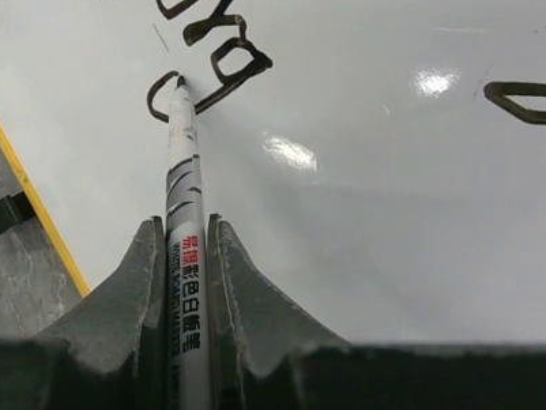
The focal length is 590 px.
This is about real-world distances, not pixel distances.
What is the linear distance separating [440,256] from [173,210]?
7.3cm

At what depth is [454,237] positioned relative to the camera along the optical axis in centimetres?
16.2

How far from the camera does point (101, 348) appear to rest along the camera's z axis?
0.07 metres

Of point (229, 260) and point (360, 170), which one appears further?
point (360, 170)

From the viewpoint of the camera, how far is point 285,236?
189 millimetres

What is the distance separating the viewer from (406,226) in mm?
168

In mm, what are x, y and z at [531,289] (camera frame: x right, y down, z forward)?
(63, 21, 157)

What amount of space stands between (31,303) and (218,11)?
17.9cm

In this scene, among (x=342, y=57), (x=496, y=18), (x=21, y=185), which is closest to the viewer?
(x=496, y=18)

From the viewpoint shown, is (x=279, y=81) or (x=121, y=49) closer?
(x=279, y=81)

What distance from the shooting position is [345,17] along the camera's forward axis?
0.16m

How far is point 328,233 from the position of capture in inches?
7.12

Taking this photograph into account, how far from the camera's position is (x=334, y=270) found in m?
0.18

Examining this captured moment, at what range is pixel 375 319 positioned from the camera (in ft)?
0.60

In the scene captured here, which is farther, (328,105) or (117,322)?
(328,105)

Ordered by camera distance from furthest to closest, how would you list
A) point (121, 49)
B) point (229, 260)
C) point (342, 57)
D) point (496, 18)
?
point (121, 49) > point (342, 57) > point (496, 18) > point (229, 260)

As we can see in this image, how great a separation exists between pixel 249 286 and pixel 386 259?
0.08m

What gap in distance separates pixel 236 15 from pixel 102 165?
0.09 m

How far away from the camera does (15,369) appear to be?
32mm

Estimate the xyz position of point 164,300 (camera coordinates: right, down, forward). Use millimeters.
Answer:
(-18, 15, 95)

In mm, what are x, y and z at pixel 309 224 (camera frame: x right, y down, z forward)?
(11, 6, 183)

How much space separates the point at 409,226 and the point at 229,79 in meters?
0.07
